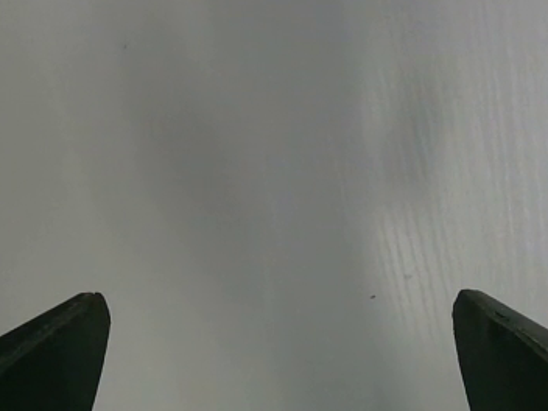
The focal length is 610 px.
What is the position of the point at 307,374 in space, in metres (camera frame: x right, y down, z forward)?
(0.016, 0.081, 0.289)

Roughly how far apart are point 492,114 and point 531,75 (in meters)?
0.021

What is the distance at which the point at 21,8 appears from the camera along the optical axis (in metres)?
0.261

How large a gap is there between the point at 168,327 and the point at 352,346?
0.288 feet

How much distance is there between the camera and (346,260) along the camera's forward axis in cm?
27.4

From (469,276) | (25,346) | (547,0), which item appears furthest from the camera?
(469,276)

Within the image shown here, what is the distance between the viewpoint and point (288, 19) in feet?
0.826

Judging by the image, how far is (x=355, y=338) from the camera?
282mm

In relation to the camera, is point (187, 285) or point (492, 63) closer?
point (492, 63)

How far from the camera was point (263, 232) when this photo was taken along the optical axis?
0.901 ft

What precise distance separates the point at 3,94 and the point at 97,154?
4.9 cm

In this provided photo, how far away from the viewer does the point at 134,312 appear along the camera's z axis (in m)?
0.290

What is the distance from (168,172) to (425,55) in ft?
0.394

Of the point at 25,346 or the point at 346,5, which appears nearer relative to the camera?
the point at 25,346

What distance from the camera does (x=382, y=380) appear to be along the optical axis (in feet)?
0.939

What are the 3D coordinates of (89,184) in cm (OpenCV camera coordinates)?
(-8.4, -0.9, 27.7)

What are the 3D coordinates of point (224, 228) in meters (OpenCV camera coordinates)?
(-0.022, 0.010, 0.276)

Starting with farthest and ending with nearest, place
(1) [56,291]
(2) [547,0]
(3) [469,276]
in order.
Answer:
(1) [56,291], (3) [469,276], (2) [547,0]

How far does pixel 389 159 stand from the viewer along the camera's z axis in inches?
10.29

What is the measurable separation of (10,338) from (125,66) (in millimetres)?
176

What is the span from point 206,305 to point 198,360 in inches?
1.15

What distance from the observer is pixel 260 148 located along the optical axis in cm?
26.6

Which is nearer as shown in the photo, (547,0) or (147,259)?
(547,0)
